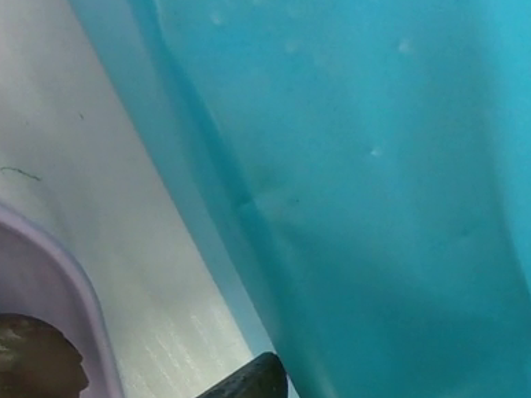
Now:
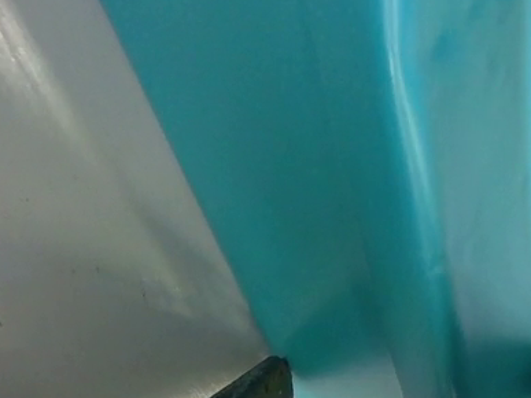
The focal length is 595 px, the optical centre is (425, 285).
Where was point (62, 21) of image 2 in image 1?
out of view
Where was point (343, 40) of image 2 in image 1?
out of view
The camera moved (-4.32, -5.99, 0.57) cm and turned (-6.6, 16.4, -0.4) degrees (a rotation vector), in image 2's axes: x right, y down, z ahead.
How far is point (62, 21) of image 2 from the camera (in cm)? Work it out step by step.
Same point in image 1: out of view, so can't triangulate
Depth by eye: about 8.7 cm
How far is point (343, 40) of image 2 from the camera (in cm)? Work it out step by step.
Same point in image 1: out of view, so can't triangulate
Depth by eye: about 6.7 cm
